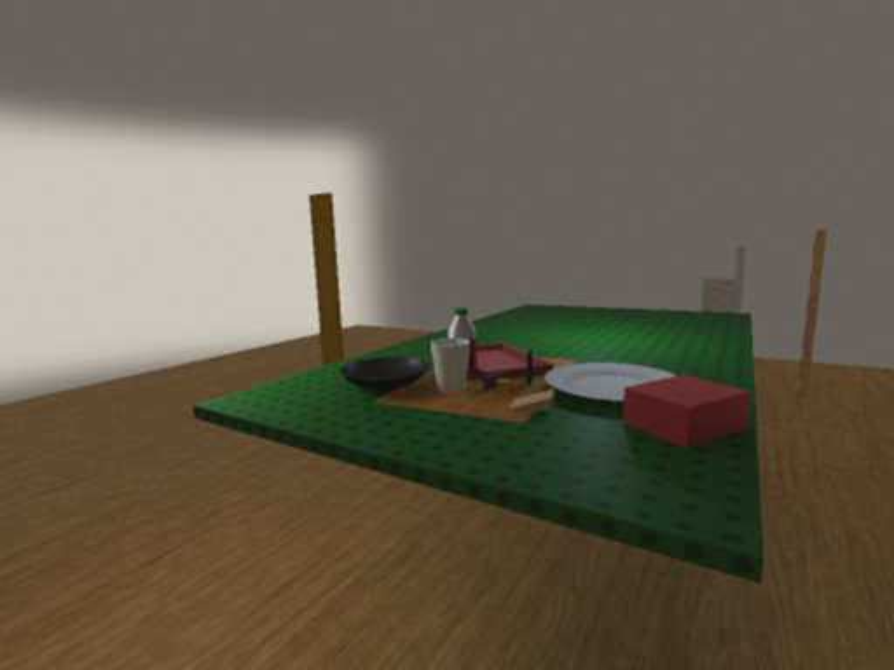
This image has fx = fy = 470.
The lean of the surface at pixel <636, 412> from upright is 0 deg.
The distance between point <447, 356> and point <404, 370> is 18.4 centimeters.
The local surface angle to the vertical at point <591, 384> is 87 deg.
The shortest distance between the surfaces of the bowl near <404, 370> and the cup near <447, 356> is 2.2 centimeters.
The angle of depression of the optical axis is 11 deg.
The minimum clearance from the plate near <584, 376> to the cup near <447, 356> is 15.8 centimeters.
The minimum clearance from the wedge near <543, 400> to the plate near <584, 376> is 1.7 centimeters.
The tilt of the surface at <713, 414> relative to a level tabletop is 90 deg.
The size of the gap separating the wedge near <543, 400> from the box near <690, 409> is 11.8 centimeters.
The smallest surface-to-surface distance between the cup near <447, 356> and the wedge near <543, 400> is 11.1 centimeters.
